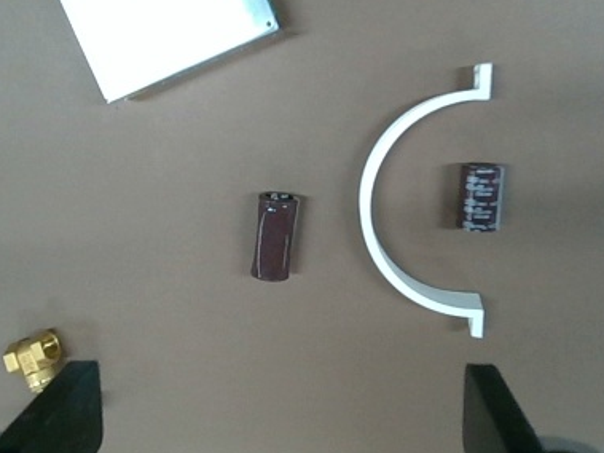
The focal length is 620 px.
The axial distance from the jaws to the dark brown electrolytic capacitor seen at (278, 208) is 28.5 cm.
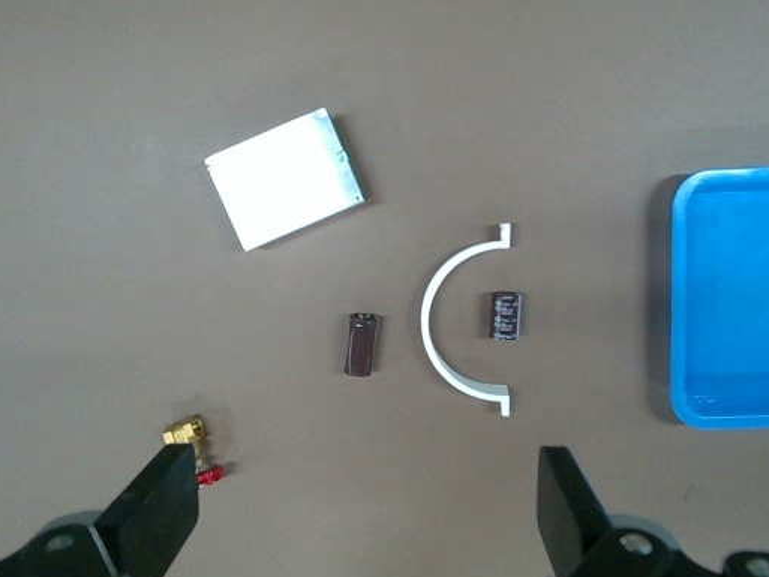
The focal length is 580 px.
The axial distance from the jaws to the dark brown electrolytic capacitor seen at (363, 325) is 43.2 cm.
